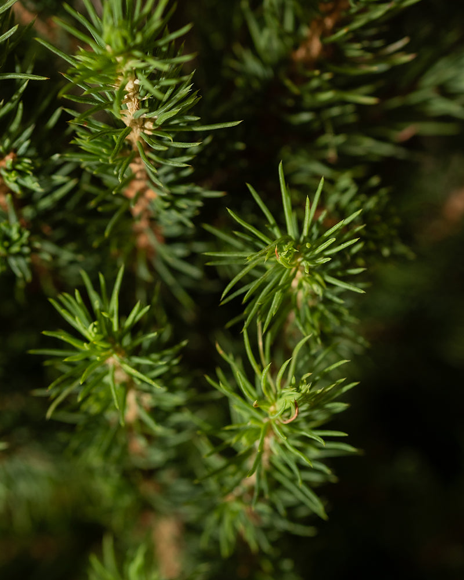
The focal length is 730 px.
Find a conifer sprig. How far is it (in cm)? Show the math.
Location: (292, 264)
Endpoints: (225, 287), (361, 246)
Size in pixels = sqrt((361 - 225)^2 + (287 - 246)^2) = 142 px
Real size: about 2.0 cm
Depth = focal length * real size / size in pixels = 730 * 2.0 / 142 = 10.3 cm
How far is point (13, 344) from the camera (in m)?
0.129
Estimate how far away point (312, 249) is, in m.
0.099
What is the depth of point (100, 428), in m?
0.123
